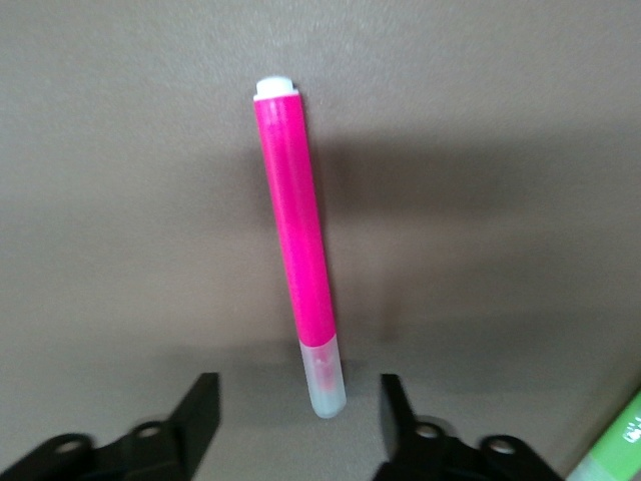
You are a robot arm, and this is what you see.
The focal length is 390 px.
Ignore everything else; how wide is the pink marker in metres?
The real width of the pink marker is roughly 0.015 m.
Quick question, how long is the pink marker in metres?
From one end to the other, the pink marker is roughly 0.135 m.
